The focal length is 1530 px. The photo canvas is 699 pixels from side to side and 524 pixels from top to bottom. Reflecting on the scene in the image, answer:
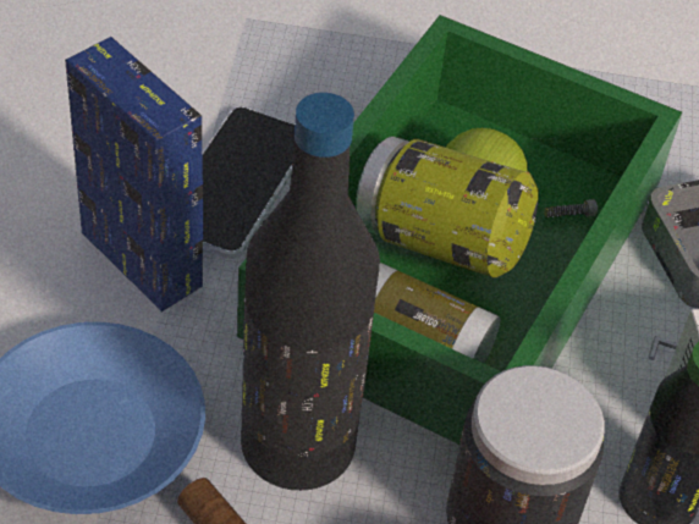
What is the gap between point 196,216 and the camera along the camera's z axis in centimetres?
102.6

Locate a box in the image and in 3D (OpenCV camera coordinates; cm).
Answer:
[137,171], at (-13.6, -5.8, 98.5)

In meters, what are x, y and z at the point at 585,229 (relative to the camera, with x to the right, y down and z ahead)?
(0.176, -0.025, 1.147)

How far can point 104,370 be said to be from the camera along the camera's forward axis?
1.027 metres

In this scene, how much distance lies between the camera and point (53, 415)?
1.005 meters

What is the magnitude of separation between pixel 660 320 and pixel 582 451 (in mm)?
244

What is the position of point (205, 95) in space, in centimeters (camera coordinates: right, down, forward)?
(-11.4, -13.2, 121.6)

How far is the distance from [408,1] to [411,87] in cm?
18.6

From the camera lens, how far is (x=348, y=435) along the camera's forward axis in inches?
37.95

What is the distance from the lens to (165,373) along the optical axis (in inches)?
40.08

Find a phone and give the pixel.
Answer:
[243, 177]

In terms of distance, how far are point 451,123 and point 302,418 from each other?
0.368 meters

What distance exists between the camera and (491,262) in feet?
3.369

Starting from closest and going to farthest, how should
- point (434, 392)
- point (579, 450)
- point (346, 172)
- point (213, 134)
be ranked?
1. point (346, 172)
2. point (579, 450)
3. point (434, 392)
4. point (213, 134)

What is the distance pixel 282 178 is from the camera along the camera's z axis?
1152 millimetres

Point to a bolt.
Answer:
(574, 209)

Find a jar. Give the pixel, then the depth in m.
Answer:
(527,464), 0.873 m

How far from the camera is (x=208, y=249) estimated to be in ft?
3.633

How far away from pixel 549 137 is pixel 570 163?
2.6 cm

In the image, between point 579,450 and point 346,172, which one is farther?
point 579,450
